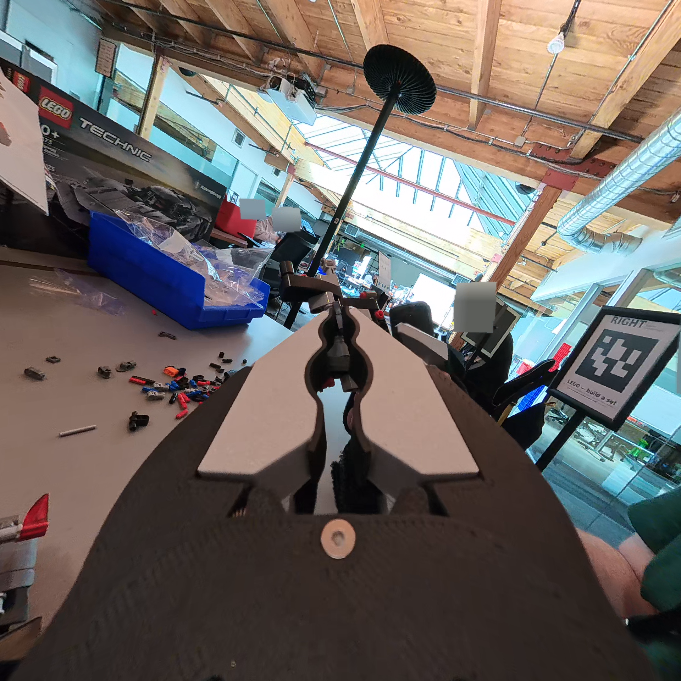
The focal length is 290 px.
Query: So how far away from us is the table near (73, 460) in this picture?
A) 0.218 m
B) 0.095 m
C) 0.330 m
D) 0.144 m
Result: A
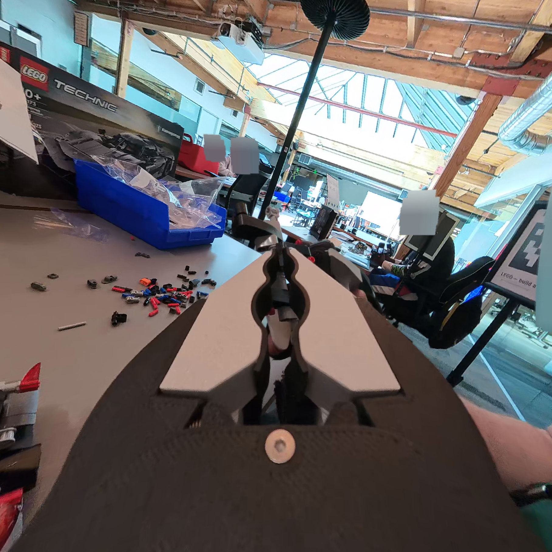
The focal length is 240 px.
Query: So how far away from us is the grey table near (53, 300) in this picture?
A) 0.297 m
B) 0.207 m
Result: A
